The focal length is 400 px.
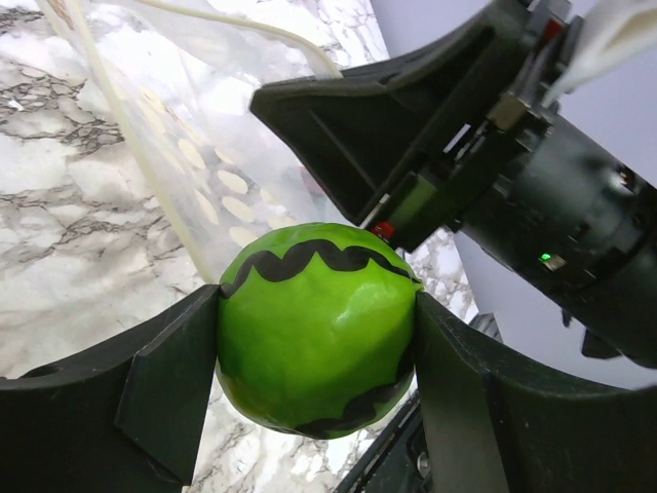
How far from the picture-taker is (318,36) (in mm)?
589

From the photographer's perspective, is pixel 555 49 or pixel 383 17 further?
pixel 383 17

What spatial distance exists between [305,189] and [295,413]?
0.36 meters

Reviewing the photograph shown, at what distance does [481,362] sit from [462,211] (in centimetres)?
7.9

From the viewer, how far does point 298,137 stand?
0.19 m

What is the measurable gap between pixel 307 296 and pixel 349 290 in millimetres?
13

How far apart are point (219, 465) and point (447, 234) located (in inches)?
22.78

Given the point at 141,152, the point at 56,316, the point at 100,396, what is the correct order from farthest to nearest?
the point at 141,152
the point at 56,316
the point at 100,396

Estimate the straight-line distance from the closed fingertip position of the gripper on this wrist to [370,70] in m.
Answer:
0.10

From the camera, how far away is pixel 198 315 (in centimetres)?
11.9

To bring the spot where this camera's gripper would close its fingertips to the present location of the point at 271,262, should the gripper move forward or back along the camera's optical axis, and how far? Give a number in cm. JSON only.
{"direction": "back", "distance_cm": 2.1}

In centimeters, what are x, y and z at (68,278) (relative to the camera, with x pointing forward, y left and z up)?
(26.9, 17.8, -1.8)

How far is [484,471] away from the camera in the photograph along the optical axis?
7.5 cm

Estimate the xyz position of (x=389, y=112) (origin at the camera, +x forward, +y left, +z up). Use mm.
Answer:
(155, -23, 54)

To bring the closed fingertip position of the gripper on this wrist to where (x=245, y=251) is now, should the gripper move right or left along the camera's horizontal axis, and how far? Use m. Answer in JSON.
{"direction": "left", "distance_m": 0.024}

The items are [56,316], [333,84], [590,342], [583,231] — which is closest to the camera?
[583,231]

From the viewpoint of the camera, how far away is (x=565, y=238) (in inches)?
5.47

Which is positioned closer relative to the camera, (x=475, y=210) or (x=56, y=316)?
(x=475, y=210)

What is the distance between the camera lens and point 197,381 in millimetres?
119

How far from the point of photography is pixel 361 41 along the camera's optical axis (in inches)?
27.27

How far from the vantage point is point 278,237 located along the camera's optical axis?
13.9 centimetres

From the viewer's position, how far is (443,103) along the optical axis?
0.429ft

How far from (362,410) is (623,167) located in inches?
4.91

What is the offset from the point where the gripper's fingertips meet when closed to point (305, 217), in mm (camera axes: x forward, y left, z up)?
(298, 22, 57)

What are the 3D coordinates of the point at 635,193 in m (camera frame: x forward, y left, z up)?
(0.137, -0.105, 0.020)

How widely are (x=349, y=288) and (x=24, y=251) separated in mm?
242

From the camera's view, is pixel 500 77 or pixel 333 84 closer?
pixel 500 77
